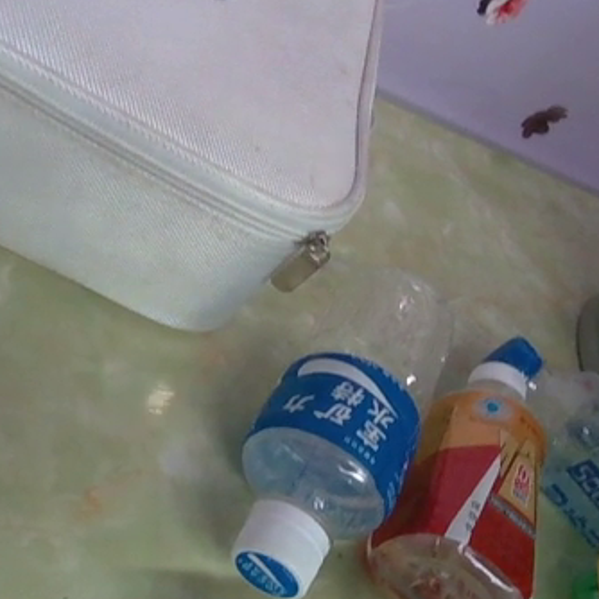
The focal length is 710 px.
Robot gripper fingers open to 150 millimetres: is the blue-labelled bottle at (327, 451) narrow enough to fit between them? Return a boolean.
true
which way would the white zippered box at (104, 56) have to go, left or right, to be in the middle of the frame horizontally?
right
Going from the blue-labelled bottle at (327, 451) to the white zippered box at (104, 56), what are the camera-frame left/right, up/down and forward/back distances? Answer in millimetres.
left: 80 millimetres, up: 142 millimetres, back: 4 millimetres
